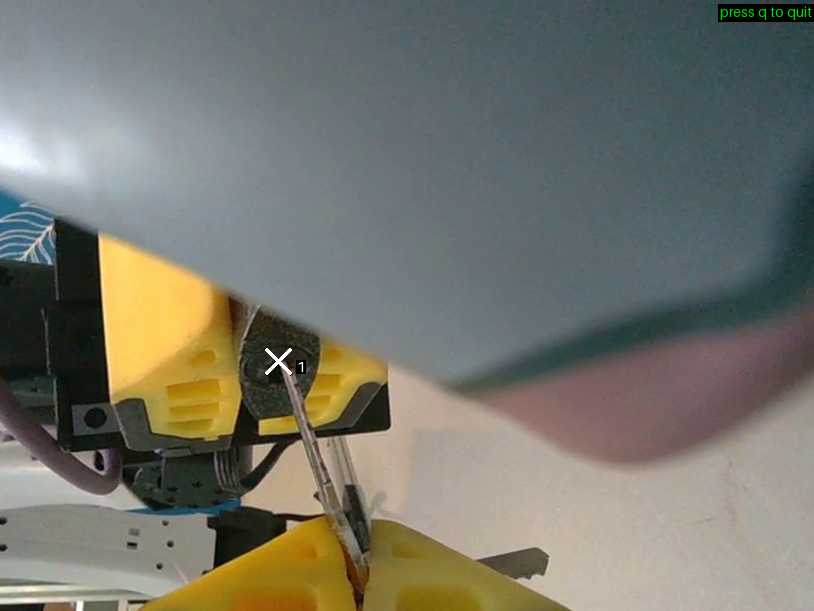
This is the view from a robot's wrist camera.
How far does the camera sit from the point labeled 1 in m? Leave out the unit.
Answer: 0.099
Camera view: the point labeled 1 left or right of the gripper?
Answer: left
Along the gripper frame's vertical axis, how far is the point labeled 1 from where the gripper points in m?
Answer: up: 0.025
